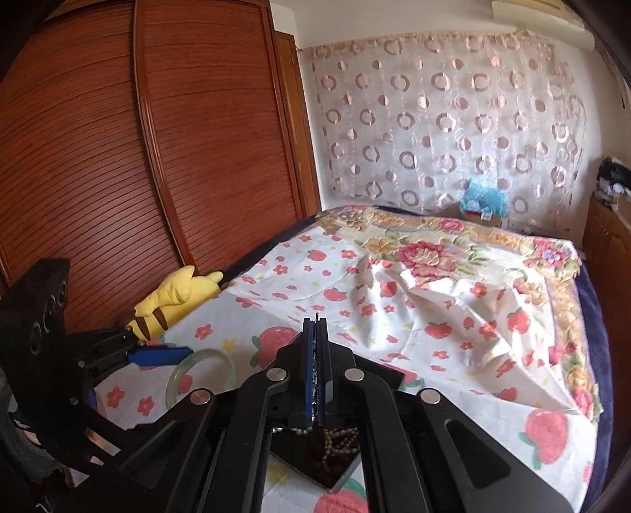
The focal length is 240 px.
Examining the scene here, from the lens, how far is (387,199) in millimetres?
1982

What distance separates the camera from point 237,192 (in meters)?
0.985

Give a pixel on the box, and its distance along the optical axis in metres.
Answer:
(339,438), 0.184 metres

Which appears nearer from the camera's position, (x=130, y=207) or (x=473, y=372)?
(x=473, y=372)

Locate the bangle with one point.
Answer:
[197,367]

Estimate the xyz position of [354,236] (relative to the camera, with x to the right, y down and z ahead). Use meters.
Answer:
(0.188, -0.137, 1.138)

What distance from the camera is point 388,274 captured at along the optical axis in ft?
2.803

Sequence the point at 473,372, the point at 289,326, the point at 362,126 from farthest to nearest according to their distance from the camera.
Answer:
the point at 362,126
the point at 473,372
the point at 289,326

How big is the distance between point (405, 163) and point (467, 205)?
1.939ft

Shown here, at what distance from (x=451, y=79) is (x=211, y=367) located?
2022 millimetres

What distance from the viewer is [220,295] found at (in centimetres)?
45.4

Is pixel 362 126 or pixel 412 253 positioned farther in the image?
pixel 362 126

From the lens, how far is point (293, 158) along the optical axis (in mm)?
1204

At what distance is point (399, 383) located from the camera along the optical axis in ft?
0.632

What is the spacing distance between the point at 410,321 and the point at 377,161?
158.9 cm

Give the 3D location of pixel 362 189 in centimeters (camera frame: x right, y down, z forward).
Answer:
(42.5, -68.1, 206.9)

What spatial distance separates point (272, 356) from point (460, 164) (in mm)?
1855

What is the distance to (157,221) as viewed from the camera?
2.454 ft

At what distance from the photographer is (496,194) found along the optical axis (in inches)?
53.49

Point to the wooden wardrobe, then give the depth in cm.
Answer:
(118, 158), 55.5 cm
